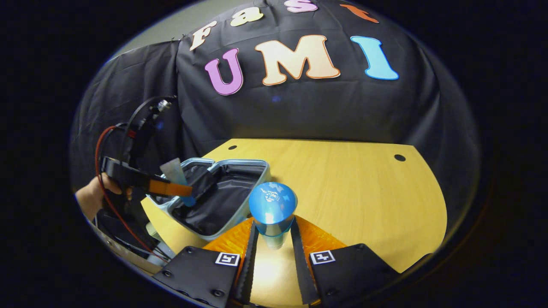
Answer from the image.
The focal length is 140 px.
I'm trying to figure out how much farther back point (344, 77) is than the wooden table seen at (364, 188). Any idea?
11.8 centimeters
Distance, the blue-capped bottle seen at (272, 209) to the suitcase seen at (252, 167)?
38.1 centimeters
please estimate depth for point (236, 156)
70.0 centimeters
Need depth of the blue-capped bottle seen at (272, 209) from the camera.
8.2 centimeters
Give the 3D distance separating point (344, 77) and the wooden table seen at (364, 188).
55.0 centimeters
